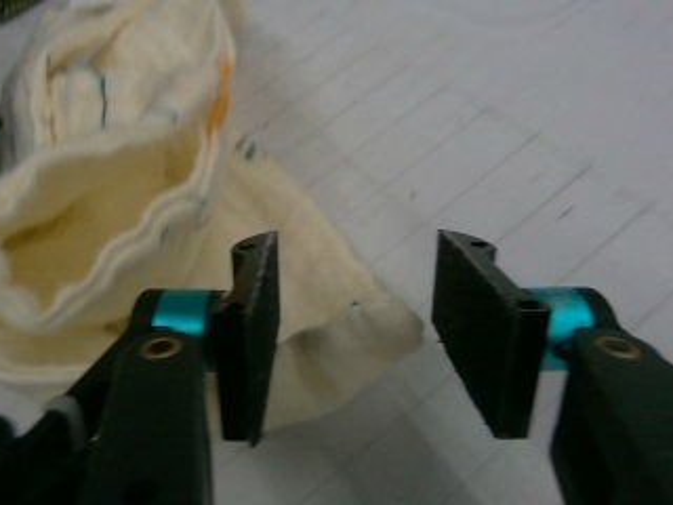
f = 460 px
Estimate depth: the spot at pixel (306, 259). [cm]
12.9 centimetres
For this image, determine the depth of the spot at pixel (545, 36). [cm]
17.1 centimetres
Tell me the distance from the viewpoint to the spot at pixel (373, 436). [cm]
11.5 centimetres
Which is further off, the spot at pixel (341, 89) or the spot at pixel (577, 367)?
the spot at pixel (341, 89)
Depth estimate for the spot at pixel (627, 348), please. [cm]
6.8 centimetres
